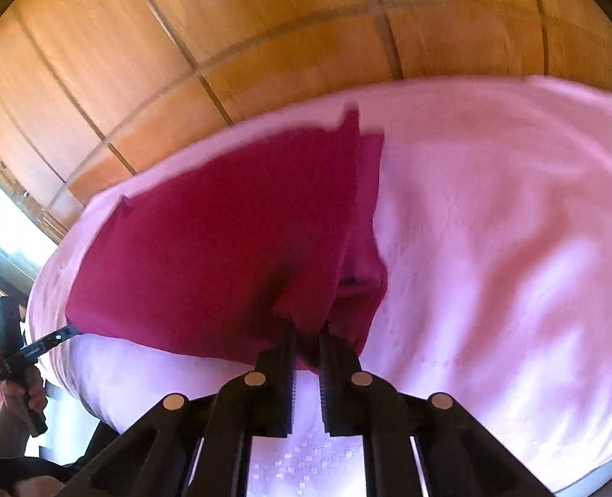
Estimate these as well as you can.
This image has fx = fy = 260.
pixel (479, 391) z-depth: 100 mm
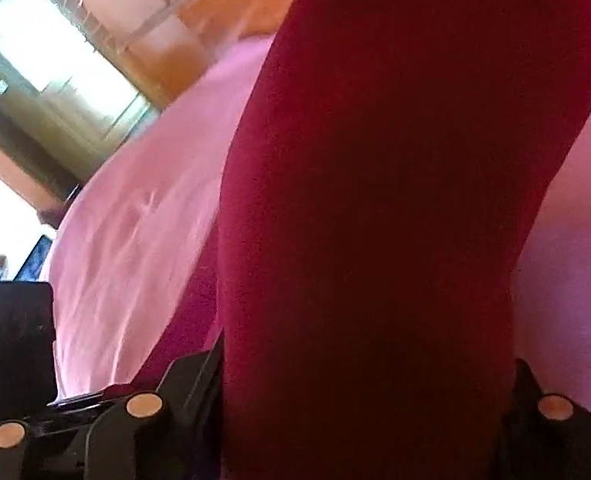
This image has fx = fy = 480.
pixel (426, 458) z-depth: 81 mm
